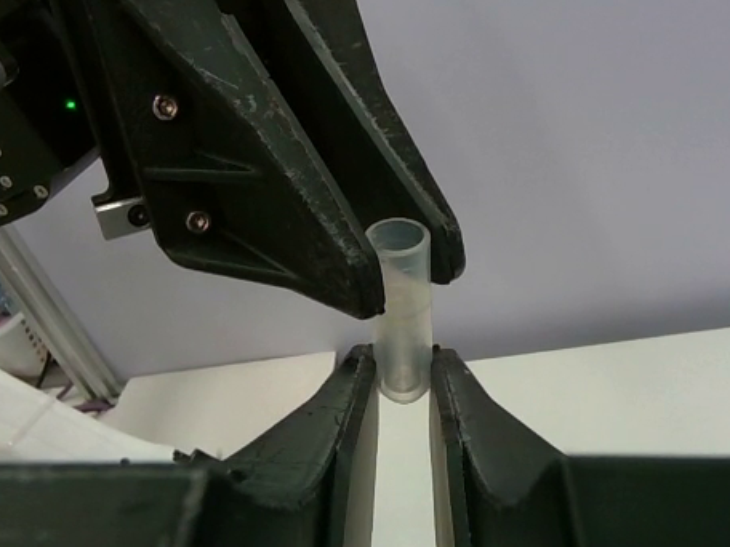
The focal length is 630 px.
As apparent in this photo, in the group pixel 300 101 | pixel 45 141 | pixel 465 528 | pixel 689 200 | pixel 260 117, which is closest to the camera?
pixel 465 528

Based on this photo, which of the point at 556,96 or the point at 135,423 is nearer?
the point at 556,96

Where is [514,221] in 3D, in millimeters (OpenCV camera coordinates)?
(149, -52, 618)

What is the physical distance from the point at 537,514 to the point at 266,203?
4.07 inches

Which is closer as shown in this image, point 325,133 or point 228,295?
point 325,133

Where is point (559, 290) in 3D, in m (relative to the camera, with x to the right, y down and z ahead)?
(0.208, 0.018, 0.662)

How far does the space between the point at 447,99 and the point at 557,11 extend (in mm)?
115

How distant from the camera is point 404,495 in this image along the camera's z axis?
1.875 ft

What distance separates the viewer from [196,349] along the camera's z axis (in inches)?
30.46

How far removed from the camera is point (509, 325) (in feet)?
2.288

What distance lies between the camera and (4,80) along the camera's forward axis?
0.234m

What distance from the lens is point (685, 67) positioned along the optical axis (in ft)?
1.683

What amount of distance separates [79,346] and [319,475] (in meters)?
0.782

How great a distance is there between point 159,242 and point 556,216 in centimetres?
50.8

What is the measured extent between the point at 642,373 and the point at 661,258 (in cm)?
11.9

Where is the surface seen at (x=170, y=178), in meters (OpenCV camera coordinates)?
(-0.046, -0.023, 0.154)

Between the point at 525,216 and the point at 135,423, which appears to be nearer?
the point at 525,216

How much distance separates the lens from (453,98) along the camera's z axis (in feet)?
1.806

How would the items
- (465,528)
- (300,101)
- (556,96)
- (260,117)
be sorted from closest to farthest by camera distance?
(465,528) → (260,117) → (300,101) → (556,96)

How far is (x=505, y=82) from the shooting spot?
1.765 ft

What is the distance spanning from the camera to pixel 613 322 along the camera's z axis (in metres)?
0.679

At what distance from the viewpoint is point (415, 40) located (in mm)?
525

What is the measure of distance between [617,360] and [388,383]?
0.561m
